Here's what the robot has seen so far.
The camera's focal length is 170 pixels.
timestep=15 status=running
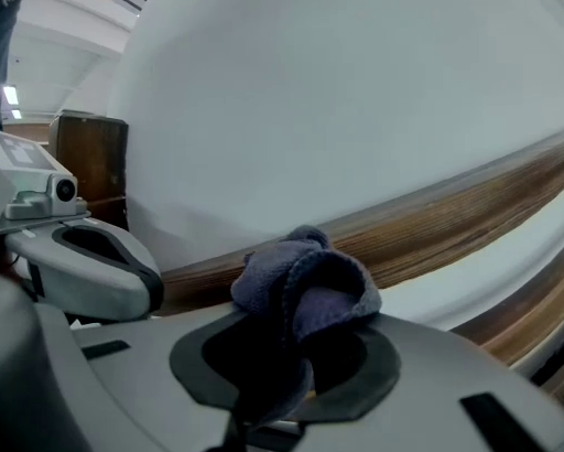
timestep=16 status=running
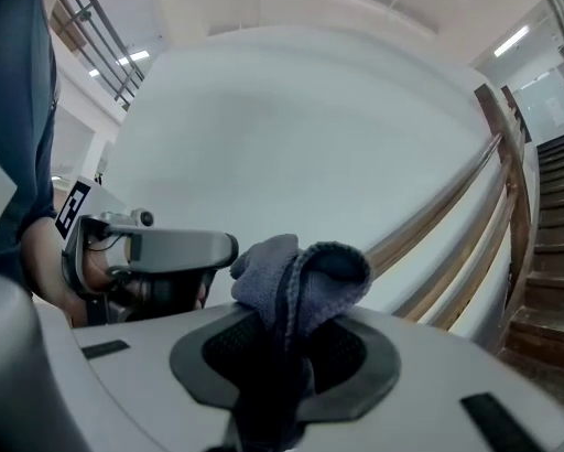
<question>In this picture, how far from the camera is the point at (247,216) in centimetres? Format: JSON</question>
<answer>{"value_cm": 40}</answer>
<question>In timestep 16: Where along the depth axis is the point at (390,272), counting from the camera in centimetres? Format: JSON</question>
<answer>{"value_cm": 38}</answer>
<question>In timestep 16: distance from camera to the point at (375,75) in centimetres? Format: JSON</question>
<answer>{"value_cm": 47}</answer>
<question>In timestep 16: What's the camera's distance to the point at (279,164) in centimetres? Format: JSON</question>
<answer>{"value_cm": 42}</answer>
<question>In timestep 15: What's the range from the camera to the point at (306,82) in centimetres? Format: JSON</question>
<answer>{"value_cm": 16}</answer>
